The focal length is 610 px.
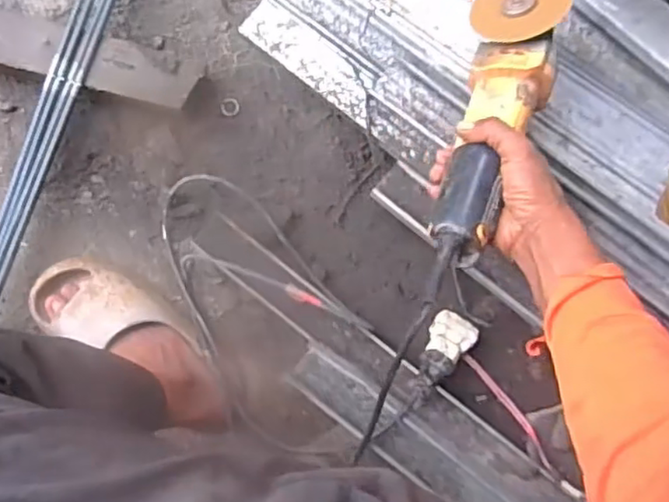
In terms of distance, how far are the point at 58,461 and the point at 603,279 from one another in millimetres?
401

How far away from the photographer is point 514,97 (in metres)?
0.614

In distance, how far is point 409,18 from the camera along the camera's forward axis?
2.437ft

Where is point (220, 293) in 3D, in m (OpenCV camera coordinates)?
(-0.143, 0.052, 0.750)

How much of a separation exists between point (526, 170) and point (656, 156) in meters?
0.241

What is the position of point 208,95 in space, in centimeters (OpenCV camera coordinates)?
(-16.2, -19.9, 76.6)

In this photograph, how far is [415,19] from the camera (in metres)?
0.742

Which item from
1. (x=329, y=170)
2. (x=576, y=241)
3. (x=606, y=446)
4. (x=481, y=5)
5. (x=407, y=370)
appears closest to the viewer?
(x=606, y=446)

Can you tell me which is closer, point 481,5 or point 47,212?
point 481,5

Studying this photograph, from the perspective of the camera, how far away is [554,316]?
20.49 inches

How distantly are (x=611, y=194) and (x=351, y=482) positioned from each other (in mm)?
451

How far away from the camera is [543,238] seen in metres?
0.559

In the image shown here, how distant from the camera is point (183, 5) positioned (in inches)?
31.10

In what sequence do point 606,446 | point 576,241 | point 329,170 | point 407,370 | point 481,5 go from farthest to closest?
1. point 329,170
2. point 407,370
3. point 481,5
4. point 576,241
5. point 606,446

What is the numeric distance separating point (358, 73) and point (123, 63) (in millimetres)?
282

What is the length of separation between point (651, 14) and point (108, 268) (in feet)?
2.063

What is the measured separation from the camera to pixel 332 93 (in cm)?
72.6

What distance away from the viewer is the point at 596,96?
0.740 m

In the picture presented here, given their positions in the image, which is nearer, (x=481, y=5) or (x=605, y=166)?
(x=481, y=5)

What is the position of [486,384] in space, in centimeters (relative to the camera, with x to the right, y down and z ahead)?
(15.9, 14.9, 74.8)

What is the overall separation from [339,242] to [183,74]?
283 millimetres

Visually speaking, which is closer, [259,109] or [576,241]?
[576,241]

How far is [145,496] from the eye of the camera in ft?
1.033
